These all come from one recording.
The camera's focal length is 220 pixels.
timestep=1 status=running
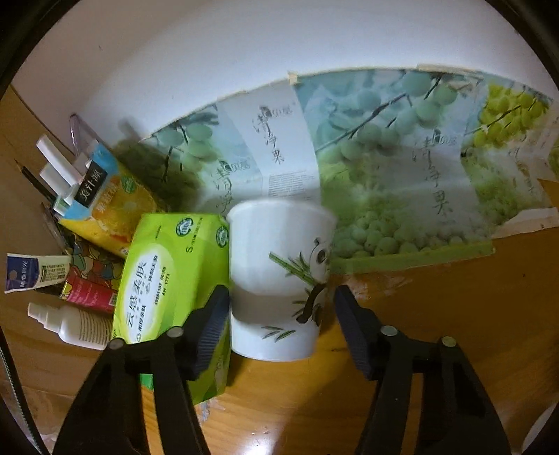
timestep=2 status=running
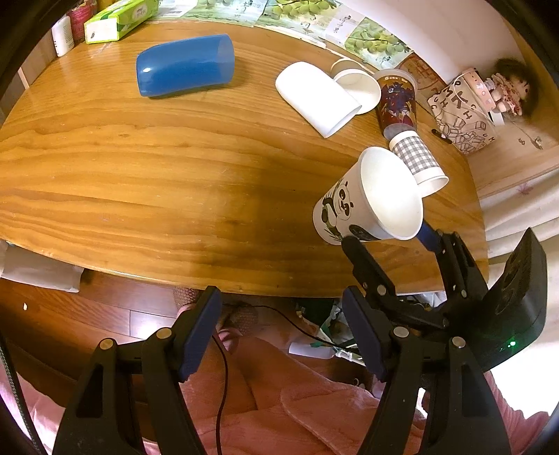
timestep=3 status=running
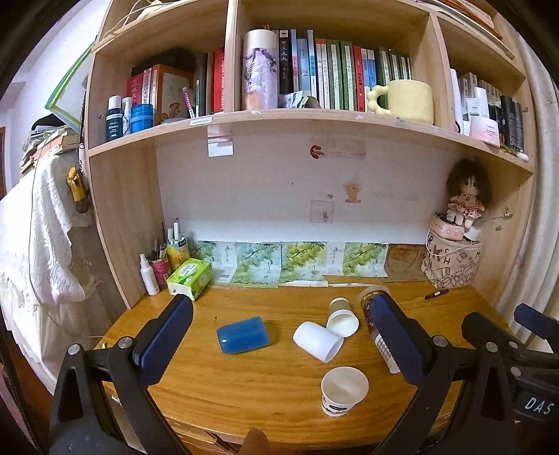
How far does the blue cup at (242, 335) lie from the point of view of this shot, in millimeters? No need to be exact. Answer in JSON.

{"value_mm": 389}

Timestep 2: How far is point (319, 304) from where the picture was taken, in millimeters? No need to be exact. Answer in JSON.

{"value_mm": 754}

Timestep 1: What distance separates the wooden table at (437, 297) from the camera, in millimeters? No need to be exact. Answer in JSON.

{"value_mm": 119}

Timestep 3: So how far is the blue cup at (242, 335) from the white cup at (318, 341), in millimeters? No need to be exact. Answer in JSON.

{"value_mm": 147}

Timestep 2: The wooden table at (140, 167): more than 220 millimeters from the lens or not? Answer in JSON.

{"value": false}

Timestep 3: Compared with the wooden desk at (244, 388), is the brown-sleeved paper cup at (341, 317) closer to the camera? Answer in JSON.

{"value": false}

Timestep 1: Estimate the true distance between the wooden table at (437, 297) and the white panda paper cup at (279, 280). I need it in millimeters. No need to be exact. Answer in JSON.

{"value_mm": 115}

